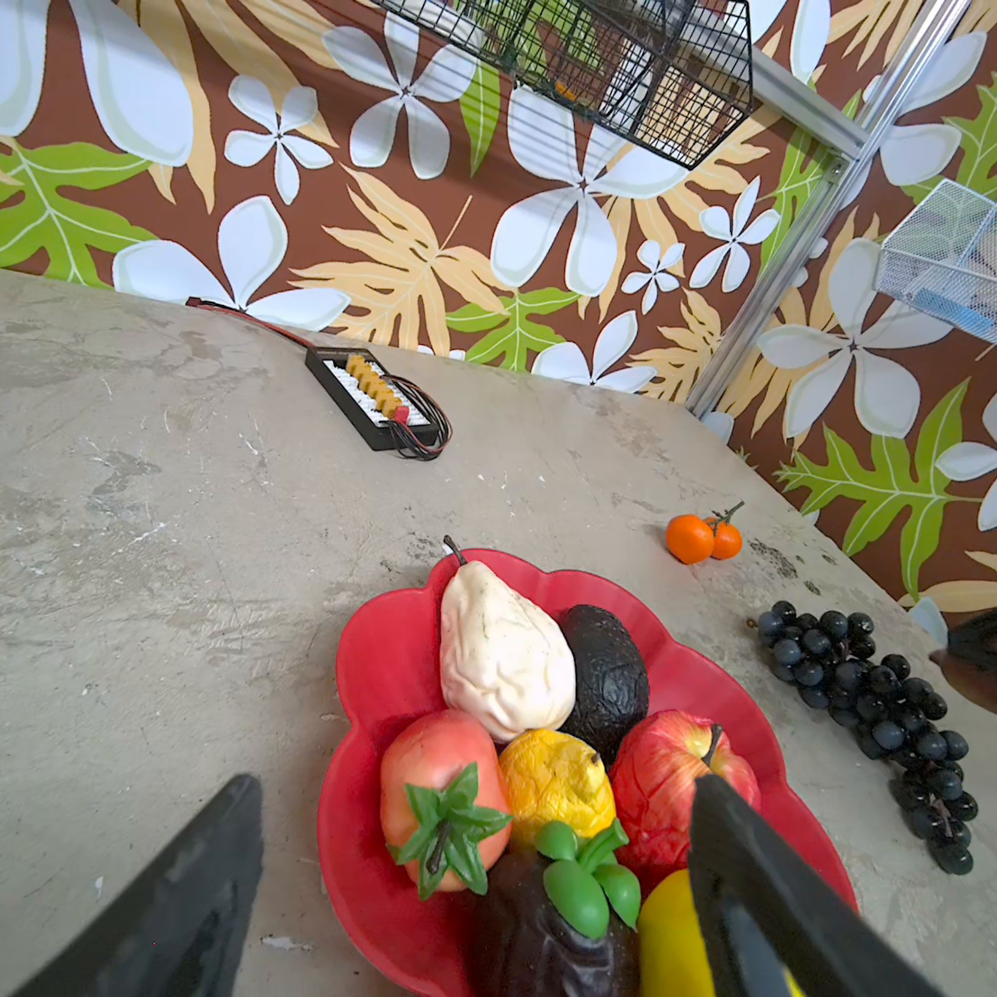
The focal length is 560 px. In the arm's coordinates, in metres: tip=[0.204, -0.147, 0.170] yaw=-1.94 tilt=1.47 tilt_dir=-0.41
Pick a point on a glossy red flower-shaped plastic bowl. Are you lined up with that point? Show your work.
Glossy red flower-shaped plastic bowl: at (410, 936)
Going straight down, the gripper lands: below the image
Error right in the image ~ 0.030 m
Error up in the image ~ 0.035 m
Image right, in the arm's axes = (cos(yaw), sin(yaw)) = (cos(-1.94), sin(-1.94)) = (-0.361, -0.933)
Image up, in the arm's axes = (-sin(yaw), cos(yaw)) = (0.933, -0.361)
Move = error right * image right + error up * image up = 0.030 * (-0.361, -0.933) + 0.035 * (0.933, -0.361) = (0.022, -0.041) m
New position = tip + move = (0.204, -0.147) + (0.022, -0.041) = (0.226, -0.188) m
Distance to move = sqrt(0.022**2 + (-0.041)**2) = 0.047 m
Lined up (within 0.02 m)? 0.047 >= 0.02, so no
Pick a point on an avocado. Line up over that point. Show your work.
Avocado: at (610, 670)
Going straight down, the gripper lands: below the image
Error right in the image ~ 0.120 m
Error up in the image ~ 0.149 m
Image right, in the arm's axes = (cos(yaw), sin(yaw)) = (cos(-1.94), sin(-1.94)) = (-0.361, -0.933)
Image up, in the arm's axes = (-sin(yaw), cos(yaw)) = (0.933, -0.361)
Move = error right * image right + error up * image up = 0.120 * (-0.361, -0.933) + 0.149 * (0.933, -0.361) = (0.096, -0.166) m
New position = tip + move = (0.204, -0.147) + (0.096, -0.166) = (0.300, -0.313) m
Distance to move = sqrt(0.096**2 + (-0.166)**2) = 0.192 m
Lined up before the move (within 0.02 m)? 0.192 >= 0.02, so no
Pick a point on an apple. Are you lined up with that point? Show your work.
Apple: at (676, 745)
Going straight down, the gripper lands: below the image
Error right in the image ~ 0.138 m
Error up in the image ~ 0.105 m
Image right, in the arm's axes = (cos(yaw), sin(yaw)) = (cos(-1.94), sin(-1.94)) = (-0.361, -0.933)
Image up, in the arm's axes = (-sin(yaw), cos(yaw)) = (0.933, -0.361)
Move = error right * image right + error up * image up = 0.138 * (-0.361, -0.933) + 0.105 * (0.933, -0.361) = (0.048, -0.167) m
New position = tip + move = (0.204, -0.147) + (0.048, -0.167) = (0.252, -0.314) m
Distance to move = sqrt(0.048**2 + (-0.167)**2) = 0.174 m
Lined up (within 0.02 m)? 0.174 >= 0.02, so no
